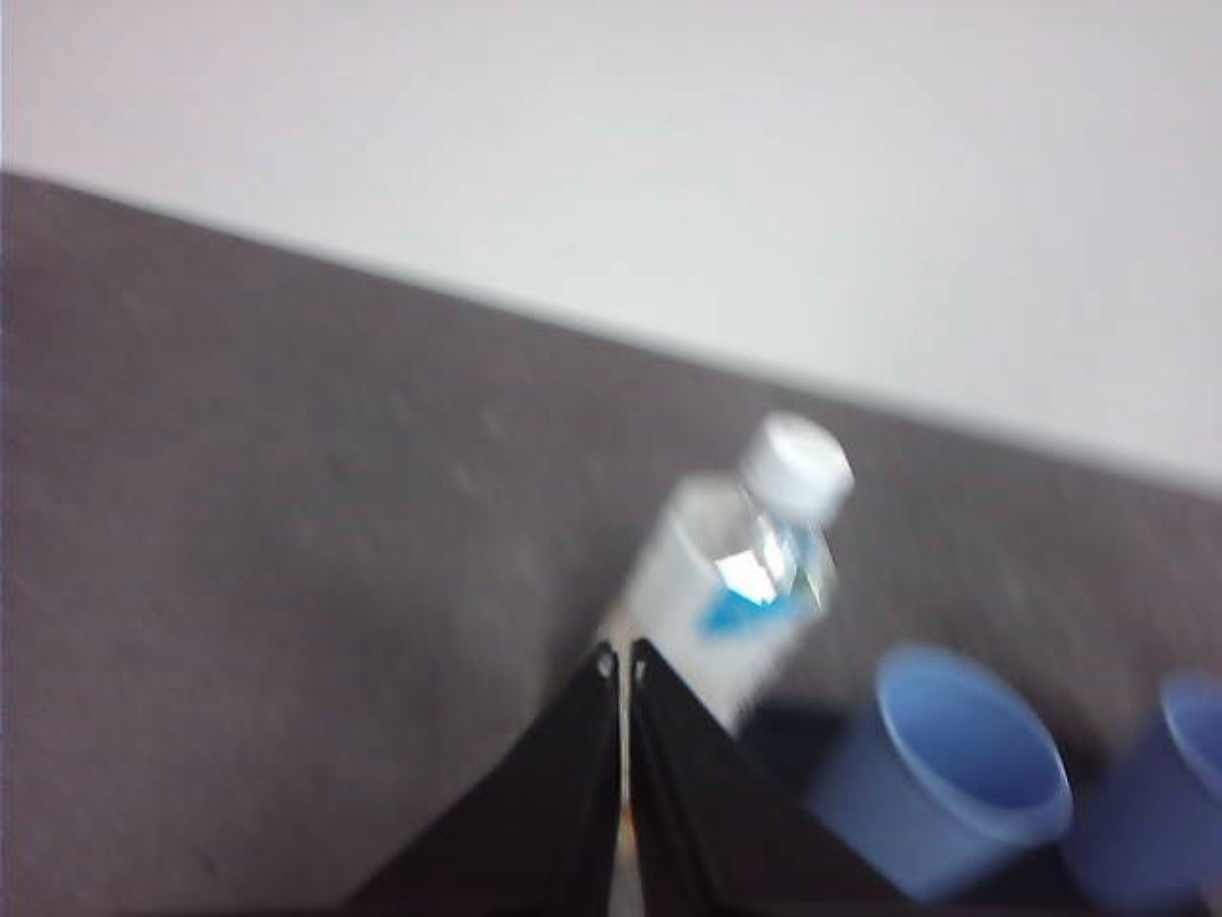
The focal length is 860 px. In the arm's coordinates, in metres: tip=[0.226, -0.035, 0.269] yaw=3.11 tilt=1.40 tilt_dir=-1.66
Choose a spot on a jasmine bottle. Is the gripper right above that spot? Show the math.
Jasmine bottle: pixel (741, 593)
Where the gripper would land: below the picture
Offset right in the picture ≈ 0.063 m
Offset up in the picture ≈ 0.124 m
Picture right, in the arm's axes = (cos(yaw), sin(yaw)) = (cos(3.11), sin(3.11)) = (-1.000, 0.032)
Picture up, in the arm's axes = (-sin(yaw), cos(yaw)) = (-0.032, -1.000)
Move = offset right × picture right + offset up × picture up = 0.063 × (-1.000, 0.032) + 0.124 × (-0.032, -1.000) = (-0.067, -0.122) m
New position = tip + move = (0.226, -0.035) + (-0.067, -0.122) = (0.159, -0.157) m
Length of the move = √((-0.067)² + (-0.122)²) = 0.139 m
Lined up (within 0.02 m)? 0.139 ≥ 0.02, so no
